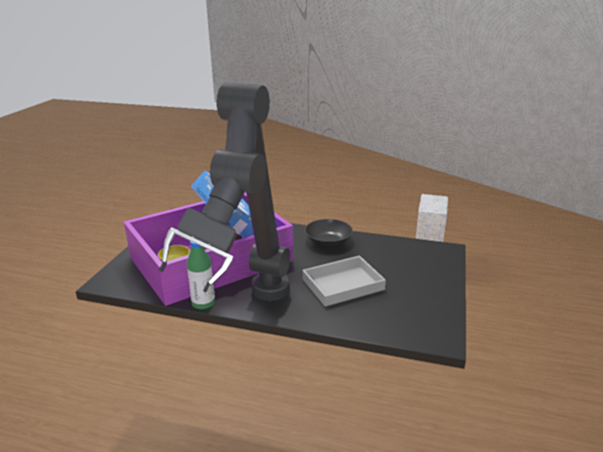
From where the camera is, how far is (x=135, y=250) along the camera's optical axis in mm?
1492

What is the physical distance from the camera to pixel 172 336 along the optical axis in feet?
8.282

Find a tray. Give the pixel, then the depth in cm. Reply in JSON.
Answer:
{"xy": [343, 280], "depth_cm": 145.1}

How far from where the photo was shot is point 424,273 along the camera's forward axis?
148.4 centimetres

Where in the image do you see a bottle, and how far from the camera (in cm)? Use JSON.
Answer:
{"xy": [200, 276], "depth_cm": 129.6}

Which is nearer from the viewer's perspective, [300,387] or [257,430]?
[257,430]

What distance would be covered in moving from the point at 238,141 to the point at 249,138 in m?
0.023

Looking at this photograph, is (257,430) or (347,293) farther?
(257,430)

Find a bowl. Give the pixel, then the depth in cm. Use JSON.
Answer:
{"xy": [328, 231], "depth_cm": 169.7}

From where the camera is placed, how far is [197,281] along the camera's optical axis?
1302 mm

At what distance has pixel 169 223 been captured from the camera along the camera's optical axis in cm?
159.3

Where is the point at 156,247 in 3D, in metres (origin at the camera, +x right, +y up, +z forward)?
(-0.449, -0.065, 1.600)

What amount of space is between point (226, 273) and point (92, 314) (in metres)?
1.572

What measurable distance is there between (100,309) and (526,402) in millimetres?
2091

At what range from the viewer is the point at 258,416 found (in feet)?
6.838

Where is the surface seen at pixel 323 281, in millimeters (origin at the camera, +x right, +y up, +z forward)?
(61, -154, 1448)

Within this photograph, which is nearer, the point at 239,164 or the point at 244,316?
the point at 239,164

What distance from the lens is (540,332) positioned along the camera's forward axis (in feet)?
8.344

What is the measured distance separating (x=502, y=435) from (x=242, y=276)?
49.90 inches

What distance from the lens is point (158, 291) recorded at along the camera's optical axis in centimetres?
138.1
